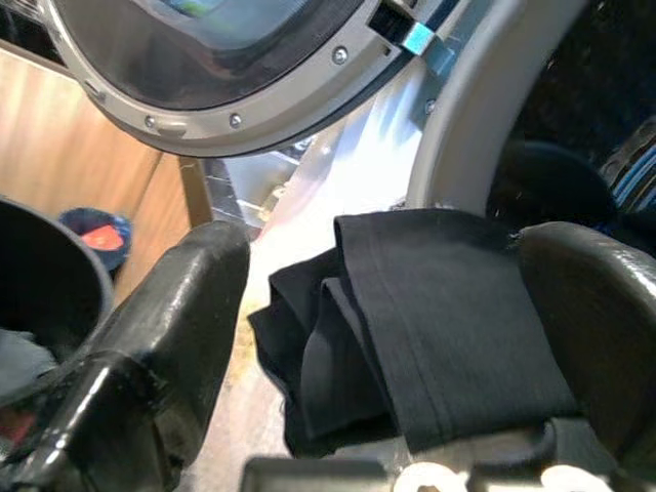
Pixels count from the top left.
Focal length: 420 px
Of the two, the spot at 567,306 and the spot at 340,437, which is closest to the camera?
spot at 567,306
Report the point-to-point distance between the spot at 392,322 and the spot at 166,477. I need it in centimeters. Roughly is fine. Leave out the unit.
11
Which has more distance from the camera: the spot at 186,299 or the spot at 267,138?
spot at 267,138
